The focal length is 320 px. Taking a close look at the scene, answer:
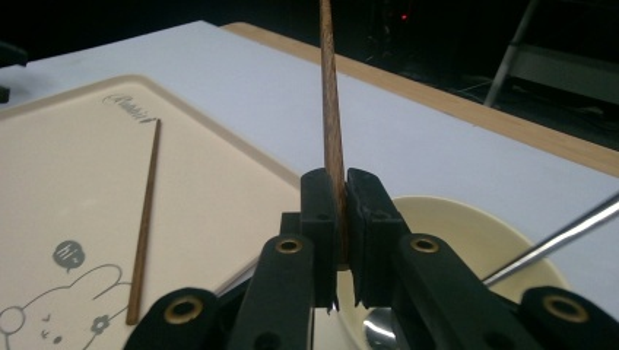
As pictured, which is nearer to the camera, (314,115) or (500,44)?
(314,115)

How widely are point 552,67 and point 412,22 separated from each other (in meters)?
0.791

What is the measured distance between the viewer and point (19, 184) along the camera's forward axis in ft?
0.979

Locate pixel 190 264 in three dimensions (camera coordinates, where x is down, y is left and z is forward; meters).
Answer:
(0.067, 0.089, 0.240)

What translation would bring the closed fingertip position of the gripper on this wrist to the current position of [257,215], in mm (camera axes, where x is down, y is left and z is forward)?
(26, 53, 164)

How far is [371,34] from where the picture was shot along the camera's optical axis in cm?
170.5

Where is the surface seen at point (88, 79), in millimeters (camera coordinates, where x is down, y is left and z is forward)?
(-144, 328, 469)

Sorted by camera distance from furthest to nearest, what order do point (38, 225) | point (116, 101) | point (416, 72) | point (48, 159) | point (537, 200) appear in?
point (416, 72) → point (116, 101) → point (48, 159) → point (537, 200) → point (38, 225)

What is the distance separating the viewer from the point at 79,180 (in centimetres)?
30.5

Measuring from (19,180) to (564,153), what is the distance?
0.601 m

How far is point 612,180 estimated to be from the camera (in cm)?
32.7

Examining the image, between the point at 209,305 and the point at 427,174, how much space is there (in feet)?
0.996

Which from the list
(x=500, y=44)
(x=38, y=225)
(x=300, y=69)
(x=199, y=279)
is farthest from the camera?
(x=500, y=44)

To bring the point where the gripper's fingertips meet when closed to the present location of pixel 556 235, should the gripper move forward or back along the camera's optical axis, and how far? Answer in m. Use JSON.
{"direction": "forward", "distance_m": 0.058}

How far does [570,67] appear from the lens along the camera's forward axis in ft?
4.443

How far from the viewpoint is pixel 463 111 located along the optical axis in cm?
45.7

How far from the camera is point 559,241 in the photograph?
0.552 ft

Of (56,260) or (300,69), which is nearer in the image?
(56,260)

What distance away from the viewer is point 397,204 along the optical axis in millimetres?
205

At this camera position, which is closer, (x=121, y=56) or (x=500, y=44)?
(x=121, y=56)

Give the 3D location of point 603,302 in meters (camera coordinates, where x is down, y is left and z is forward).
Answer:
(0.091, -0.212, 0.227)

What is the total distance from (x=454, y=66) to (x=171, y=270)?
6.617 feet

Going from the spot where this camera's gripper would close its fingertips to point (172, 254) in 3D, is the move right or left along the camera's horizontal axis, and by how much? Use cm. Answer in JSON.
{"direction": "left", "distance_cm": 11.4}

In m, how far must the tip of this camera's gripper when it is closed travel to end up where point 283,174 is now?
0.199

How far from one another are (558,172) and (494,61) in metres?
1.725

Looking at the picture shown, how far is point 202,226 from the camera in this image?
26.7 centimetres

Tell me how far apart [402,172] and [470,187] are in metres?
0.067
